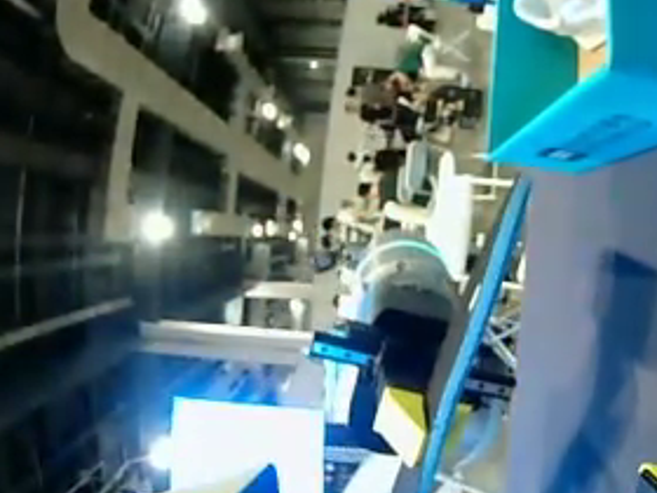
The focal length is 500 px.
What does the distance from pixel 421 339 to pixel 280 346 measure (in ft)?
19.15

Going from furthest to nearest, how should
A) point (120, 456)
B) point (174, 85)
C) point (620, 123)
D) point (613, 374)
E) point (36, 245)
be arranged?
point (174, 85), point (120, 456), point (36, 245), point (613, 374), point (620, 123)

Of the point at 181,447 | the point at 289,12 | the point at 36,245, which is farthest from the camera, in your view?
the point at 289,12

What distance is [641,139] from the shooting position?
0.42 meters

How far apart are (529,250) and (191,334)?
19.642 feet

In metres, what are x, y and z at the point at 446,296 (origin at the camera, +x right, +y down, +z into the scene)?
(0.090, 0.039, 0.369)

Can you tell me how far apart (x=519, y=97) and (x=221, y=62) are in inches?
307.67

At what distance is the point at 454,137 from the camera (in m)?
4.93

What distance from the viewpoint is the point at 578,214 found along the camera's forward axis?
0.64m

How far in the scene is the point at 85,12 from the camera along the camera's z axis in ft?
15.94

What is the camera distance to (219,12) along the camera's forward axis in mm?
7310

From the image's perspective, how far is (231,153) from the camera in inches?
304.79

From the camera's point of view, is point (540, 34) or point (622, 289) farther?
point (540, 34)

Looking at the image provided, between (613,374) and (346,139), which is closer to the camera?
(613,374)

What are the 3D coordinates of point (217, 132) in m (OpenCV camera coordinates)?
(-1.850, -1.814, 7.718)

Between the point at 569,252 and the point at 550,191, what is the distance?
136 mm

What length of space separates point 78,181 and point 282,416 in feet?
15.47

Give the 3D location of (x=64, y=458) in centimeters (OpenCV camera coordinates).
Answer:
(-340.2, 237.9, 503.9)

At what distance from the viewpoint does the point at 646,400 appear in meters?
0.42

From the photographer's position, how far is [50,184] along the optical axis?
4.97 metres

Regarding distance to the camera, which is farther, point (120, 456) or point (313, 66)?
point (313, 66)

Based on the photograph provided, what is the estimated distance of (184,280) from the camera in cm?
730.4

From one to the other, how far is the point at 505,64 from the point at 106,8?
19.990ft
